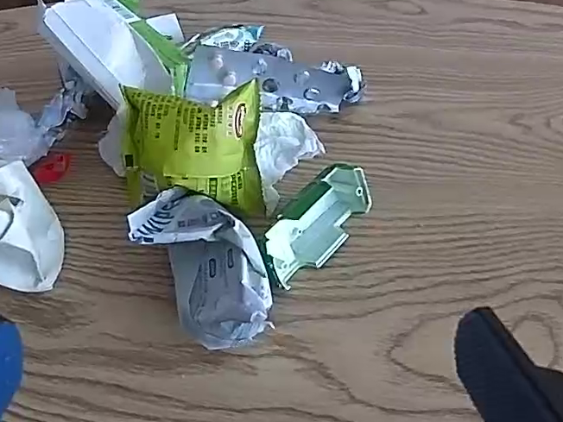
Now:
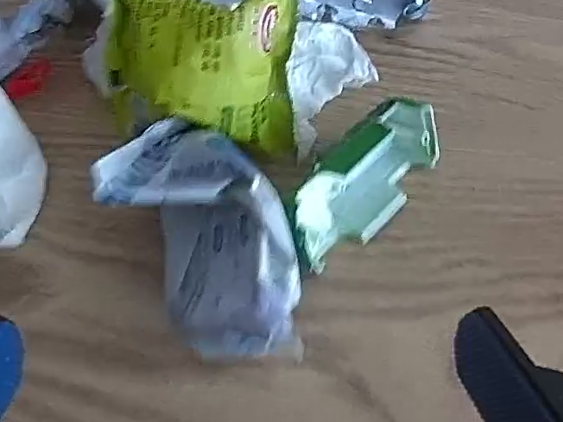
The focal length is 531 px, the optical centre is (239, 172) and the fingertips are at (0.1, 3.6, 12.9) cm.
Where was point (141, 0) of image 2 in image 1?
[147, 103]
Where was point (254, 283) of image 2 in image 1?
[240, 289]
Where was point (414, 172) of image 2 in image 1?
[354, 217]
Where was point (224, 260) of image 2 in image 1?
[217, 282]
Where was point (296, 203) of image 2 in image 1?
[266, 238]
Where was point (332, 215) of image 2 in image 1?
[293, 252]
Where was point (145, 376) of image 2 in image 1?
[163, 373]
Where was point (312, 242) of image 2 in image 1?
[279, 268]
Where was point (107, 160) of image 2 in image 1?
[133, 216]
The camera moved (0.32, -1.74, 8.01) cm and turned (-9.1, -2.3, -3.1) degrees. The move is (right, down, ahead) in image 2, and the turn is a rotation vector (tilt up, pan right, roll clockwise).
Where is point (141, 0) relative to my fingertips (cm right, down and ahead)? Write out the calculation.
Match in image 1: (147, 103)
Lens distortion: too large to triangulate
Estimated depth ≈ 20.4 cm
Right of the camera ≈ -4.0 cm
Down from the camera ≈ -7.0 cm
Offset = (right, down, depth) − fingertips = (-4.0, -7.0, 20.4) − (0.1, 3.6, 12.9) = (-4.1, -10.6, 7.5) cm
Is that point where the fingertips would close? no
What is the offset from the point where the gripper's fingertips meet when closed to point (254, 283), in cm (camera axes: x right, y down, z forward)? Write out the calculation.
Match in image 1: (240, 289)
Lens distortion: small
With the camera's turn undone = (240, 289) rotated by (9.1, 2.3, 3.1) degrees = (257, 203)
Shift in y = 203 − 283 = -80 px
Pixels from centre = 203 − 172 = 31 px
Depth = (focal length × move down − pixels from centre × move ahead) ÷ shift = (531 × (-1.74) − 31 × 8.01) ÷ (-80) = (-923.94 − 248.31) ÷ (-80) = -1172.25 ÷ (-80) = 14.7 cm
Right of the camera = (x − centre x) × depth ÷ focal length = (254 − 239) × 14.7 ÷ 531 = 0.4 cm
Down from the camera = (y − centre y) × depth ÷ focal length = (283 − 172) × 14.7 ÷ 531 = 3.1 cm
Offset = (right, down, depth) − fingertips = (0.4, 3.1, 14.7) − (0.1, 3.6, 12.9) = (0.3, -0.5, 1.8) cm
Is that point where the fingertips would close? no
